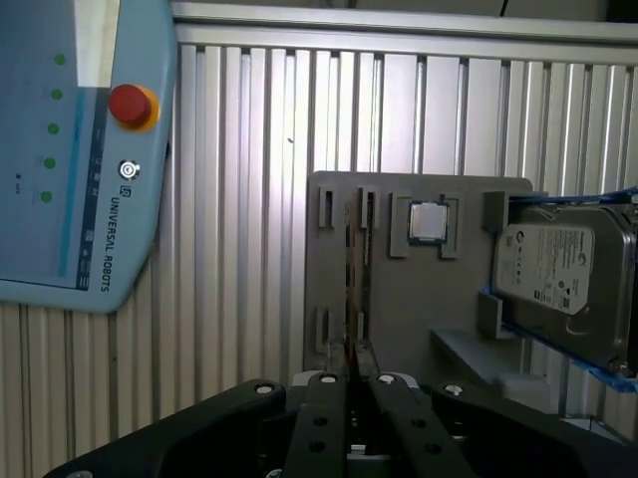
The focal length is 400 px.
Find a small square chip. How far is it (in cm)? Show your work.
Location: (430, 221)
Opposite edges: (428, 202), (428, 242)
Apparent size = 242 - 202 = 40 px
Real size ~ 3.5 cm
Depth = focal length * real size / apparent size = 400 * 3.5 / 40 = 35.0 cm
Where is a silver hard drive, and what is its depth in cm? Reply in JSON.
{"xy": [564, 283], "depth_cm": 26.4}
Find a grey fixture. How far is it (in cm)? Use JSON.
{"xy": [399, 300], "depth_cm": 36.1}
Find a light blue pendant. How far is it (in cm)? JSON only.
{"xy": [71, 149], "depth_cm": 31.9}
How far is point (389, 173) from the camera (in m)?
0.352
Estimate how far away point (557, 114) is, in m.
0.363
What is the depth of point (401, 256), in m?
0.357
